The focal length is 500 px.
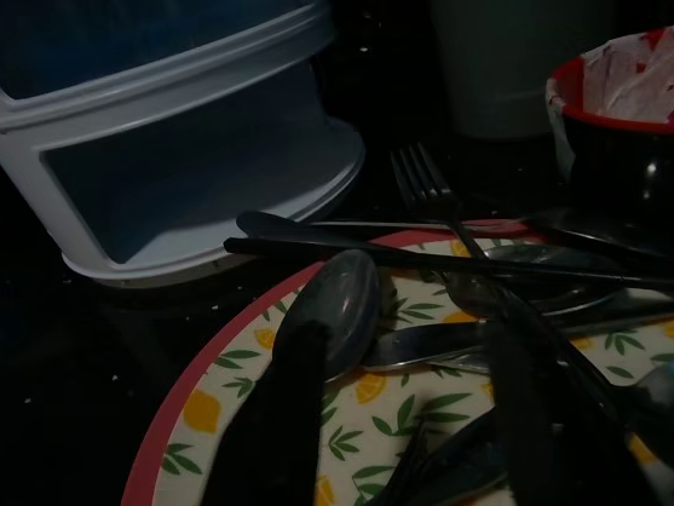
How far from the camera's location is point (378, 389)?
174mm

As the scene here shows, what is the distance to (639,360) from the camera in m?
0.15

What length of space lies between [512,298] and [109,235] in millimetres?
243

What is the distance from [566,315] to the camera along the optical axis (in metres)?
0.17

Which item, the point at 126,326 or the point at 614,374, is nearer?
the point at 614,374

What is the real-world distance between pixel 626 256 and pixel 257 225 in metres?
0.18

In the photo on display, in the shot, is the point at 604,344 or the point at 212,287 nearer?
the point at 604,344

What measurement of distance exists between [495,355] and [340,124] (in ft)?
1.09

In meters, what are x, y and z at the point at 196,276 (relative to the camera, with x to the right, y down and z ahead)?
(-0.082, 0.014, 0.294)

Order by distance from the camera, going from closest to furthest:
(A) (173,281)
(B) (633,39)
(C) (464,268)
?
(C) (464,268)
(B) (633,39)
(A) (173,281)

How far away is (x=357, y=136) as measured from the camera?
37.6cm

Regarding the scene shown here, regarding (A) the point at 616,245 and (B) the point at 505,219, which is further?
(B) the point at 505,219

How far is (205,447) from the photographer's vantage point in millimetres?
171

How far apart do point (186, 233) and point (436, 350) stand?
19.6 centimetres

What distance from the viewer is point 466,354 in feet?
0.56

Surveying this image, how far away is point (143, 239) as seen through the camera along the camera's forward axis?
316 millimetres

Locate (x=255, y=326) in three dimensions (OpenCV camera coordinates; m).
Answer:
(-0.035, 0.032, 0.216)

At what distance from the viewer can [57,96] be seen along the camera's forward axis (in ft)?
0.81

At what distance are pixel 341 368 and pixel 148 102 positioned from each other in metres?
0.16

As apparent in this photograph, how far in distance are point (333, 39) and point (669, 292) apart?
0.757ft

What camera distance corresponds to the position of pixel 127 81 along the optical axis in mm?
244

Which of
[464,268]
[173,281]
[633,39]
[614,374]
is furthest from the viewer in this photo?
[173,281]

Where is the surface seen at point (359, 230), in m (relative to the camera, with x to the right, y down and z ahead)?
(0.012, -0.012, 0.260)
